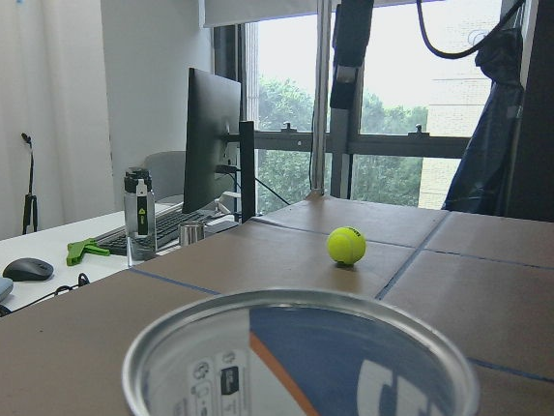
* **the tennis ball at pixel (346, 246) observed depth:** 30.1 in
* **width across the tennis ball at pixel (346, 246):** 2.6 in
